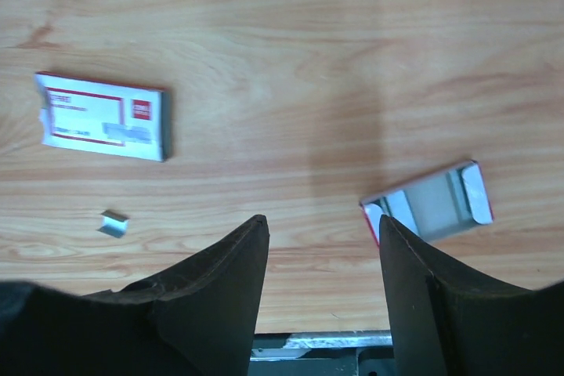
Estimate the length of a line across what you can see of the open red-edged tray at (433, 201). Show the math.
Physical span ≈ 6.8 cm
Edge pixels: (369, 225), (486, 189)
Span in pixels = √((486 - 369)² + (225 - 189)²) = 122 px
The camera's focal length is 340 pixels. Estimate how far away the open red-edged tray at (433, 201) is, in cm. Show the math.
Depth = focal length × physical span / span in pixels = 340 × 6.8 / 122 = 19.0 cm
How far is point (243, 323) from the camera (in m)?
0.105
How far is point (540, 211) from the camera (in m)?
0.201
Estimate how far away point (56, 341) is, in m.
0.038
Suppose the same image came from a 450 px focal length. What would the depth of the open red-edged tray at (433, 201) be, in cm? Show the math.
Depth = focal length × physical span / span in pixels = 450 × 6.8 / 122 = 25.1 cm
